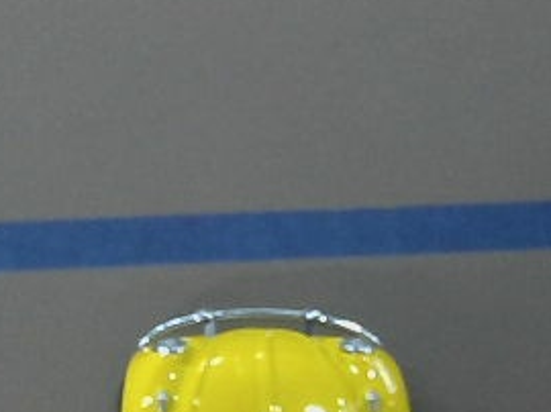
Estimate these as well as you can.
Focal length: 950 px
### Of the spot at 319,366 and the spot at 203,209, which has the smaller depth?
The nearer one is the spot at 319,366.

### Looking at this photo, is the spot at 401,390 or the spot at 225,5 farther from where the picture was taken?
The spot at 225,5 sits farther back.

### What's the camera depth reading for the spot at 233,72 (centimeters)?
Looks like 19.9 centimetres.

